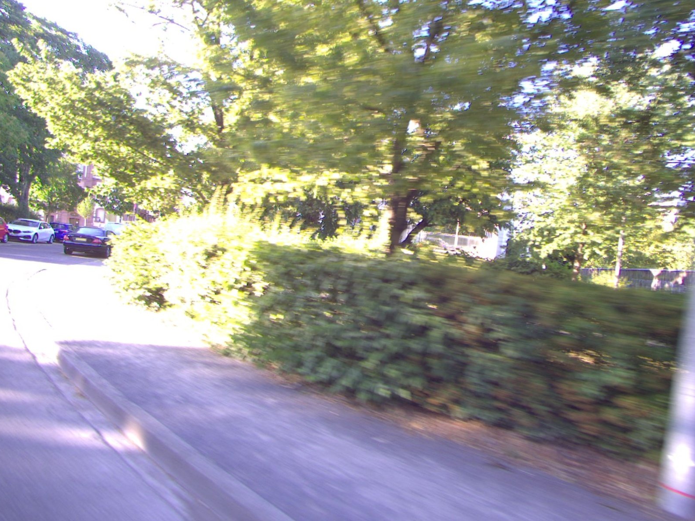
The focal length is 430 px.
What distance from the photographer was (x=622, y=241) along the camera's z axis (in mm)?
14681

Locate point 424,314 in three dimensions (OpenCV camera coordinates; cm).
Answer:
(67, 45, 369)

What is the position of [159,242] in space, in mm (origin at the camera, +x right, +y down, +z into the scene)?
(-3289, -296, 7782)

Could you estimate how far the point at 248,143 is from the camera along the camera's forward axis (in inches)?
152

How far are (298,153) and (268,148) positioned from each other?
0.26m

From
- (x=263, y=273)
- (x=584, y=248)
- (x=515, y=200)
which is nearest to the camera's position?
(x=263, y=273)

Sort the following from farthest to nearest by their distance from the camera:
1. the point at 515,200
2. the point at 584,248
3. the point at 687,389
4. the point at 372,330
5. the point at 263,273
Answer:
the point at 584,248
the point at 515,200
the point at 263,273
the point at 372,330
the point at 687,389

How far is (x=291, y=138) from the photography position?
3669 millimetres

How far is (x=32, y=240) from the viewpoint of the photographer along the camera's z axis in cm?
2815

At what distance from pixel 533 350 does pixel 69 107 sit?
28.2 ft

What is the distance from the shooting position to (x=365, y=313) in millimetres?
3929

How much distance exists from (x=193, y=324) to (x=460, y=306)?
4531mm

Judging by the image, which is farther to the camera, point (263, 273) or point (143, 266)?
point (143, 266)

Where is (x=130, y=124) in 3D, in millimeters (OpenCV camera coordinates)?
(-4225, -2545, 8738)

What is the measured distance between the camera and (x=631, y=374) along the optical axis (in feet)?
9.22

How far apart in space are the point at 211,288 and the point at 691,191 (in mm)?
7593

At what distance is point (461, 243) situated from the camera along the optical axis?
3126cm

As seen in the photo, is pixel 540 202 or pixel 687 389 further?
pixel 540 202

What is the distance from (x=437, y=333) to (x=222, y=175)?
6570 millimetres

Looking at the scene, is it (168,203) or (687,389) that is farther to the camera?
(168,203)

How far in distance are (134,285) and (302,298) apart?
475 centimetres

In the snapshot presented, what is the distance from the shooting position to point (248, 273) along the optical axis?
19.1ft

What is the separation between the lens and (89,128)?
32.0 ft
